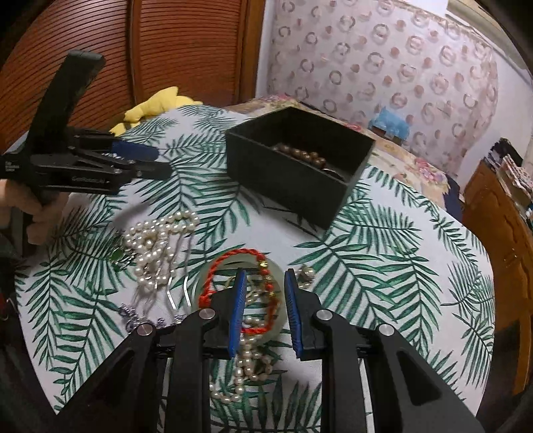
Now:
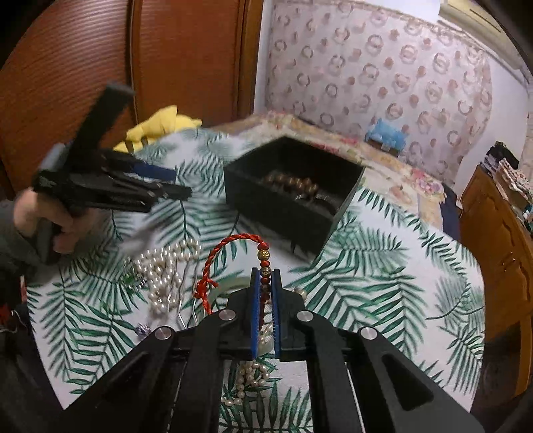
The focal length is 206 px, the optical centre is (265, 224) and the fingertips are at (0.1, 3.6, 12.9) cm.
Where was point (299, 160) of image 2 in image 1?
[304, 135]
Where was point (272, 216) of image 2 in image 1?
[278, 185]
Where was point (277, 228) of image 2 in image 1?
[282, 200]
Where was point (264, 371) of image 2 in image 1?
[266, 363]
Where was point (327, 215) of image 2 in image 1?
[341, 181]
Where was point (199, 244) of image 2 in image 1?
[195, 216]
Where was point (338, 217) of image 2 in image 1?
[350, 187]
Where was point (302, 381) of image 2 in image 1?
[311, 374]
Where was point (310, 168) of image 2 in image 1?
[316, 145]
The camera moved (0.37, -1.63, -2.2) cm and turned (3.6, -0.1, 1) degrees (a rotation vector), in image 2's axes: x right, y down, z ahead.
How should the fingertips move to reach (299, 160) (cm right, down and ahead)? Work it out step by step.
Match in image 1: (304, 135)
Lens distortion: too large to triangulate
Estimated depth ≈ 28.9 cm
Right of the camera ≈ 5.0 cm
Down from the camera ≈ -9.4 cm
From the fingertips = (right, down, depth) - fingertips = (5.0, -9.4, 28.9) - (0.1, 3.6, 12.9) = (4.9, -13.0, 16.0) cm
Between the fingers? no
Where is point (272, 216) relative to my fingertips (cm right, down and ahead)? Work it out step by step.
Match in image 1: (278, 185)
Lens distortion: small
With the camera's turn undone = (278, 185) rotated by (-3.6, 0.1, -1) degrees = (278, 198)
Parallax in y = 198 - 216 = -18 px
Pixels from centre = 198 - 224 = -26 px
Depth = (focal length · move down - pixels from centre · move ahead) / parallax = (206 · (-1.63) - (-26) · (-2.2)) / (-18) = (-335.78 - 57.2) / (-18) = -392.98 / (-18) = 21.8 cm
Right of the camera = (x - centre x) · depth / focal length = (272 - 265) · 21.8 / 206 = 0.7 cm
Down from the camera = (y - centre y) · depth / focal length = (216 - 224) · 21.8 / 206 = -0.8 cm
From the fingertips = (right, down, depth) - fingertips = (0.7, -0.8, 21.8) - (0.1, 3.6, 12.9) = (0.6, -4.4, 8.9) cm
Between the fingers? no
